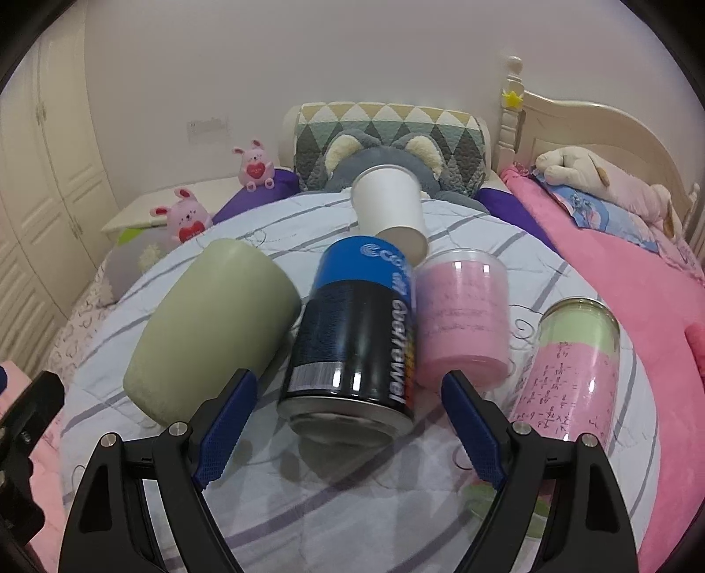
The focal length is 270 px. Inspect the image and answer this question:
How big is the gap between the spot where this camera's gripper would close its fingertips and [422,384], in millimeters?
43

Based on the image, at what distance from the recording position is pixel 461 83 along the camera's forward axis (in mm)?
694

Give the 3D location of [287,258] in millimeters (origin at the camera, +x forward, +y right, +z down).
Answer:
(245, -57, -40)

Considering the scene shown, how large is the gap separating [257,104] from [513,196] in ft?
3.354

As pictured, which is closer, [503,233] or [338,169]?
[503,233]

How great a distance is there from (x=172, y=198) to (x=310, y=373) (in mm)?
1368

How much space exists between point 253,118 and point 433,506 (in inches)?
49.77

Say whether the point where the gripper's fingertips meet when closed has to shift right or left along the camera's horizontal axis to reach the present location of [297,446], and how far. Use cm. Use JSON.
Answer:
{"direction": "left", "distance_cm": 2.9}

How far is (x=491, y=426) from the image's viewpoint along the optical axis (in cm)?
7.3

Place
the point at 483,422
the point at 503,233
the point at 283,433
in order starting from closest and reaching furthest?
the point at 483,422 → the point at 283,433 → the point at 503,233

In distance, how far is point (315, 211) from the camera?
30.5 centimetres

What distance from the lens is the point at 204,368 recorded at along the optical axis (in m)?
0.113

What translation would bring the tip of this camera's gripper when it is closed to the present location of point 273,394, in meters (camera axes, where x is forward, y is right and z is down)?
(0.024, -0.046, 0.019)

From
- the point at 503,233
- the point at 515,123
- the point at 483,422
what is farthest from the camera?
the point at 515,123

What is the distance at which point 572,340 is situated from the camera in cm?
10.3

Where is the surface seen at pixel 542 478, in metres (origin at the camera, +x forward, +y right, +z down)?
(0.047, 0.052, 0.047)

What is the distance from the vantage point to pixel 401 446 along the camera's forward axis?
131 mm

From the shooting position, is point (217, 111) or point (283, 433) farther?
point (217, 111)

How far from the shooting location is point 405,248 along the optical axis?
0.207 meters

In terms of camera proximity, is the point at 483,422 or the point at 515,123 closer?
the point at 483,422

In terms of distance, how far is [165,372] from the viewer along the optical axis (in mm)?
102

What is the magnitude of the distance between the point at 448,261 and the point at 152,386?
0.170m

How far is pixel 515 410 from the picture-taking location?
0.350 feet

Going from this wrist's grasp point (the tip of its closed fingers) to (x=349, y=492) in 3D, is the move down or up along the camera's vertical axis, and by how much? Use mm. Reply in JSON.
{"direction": "down", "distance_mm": 60}

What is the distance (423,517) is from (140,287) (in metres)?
0.312

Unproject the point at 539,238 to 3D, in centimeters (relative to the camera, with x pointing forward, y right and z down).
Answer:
(53.7, 47.0, -15.8)

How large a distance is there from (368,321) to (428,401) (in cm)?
7.0
